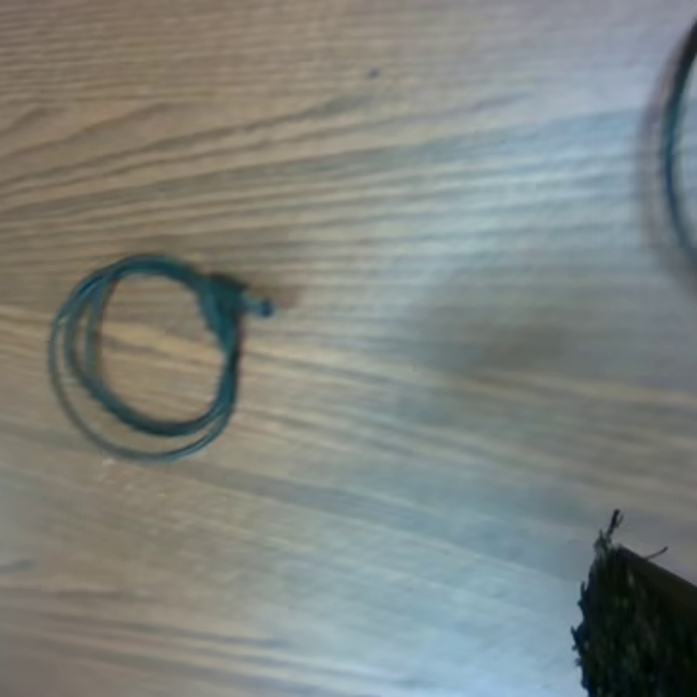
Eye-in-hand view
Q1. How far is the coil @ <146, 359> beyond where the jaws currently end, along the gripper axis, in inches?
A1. Projected onto the approach axis, the distance from the fingertips to the coil @ <146, 359> comes to 9.6 in.

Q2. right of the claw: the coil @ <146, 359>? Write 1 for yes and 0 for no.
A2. 0

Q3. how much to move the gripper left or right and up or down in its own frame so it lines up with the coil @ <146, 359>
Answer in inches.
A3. Aligning the claw with the coil @ <146, 359> in the end effector's frame takes 3.1 in to the left and 3.2 in down.

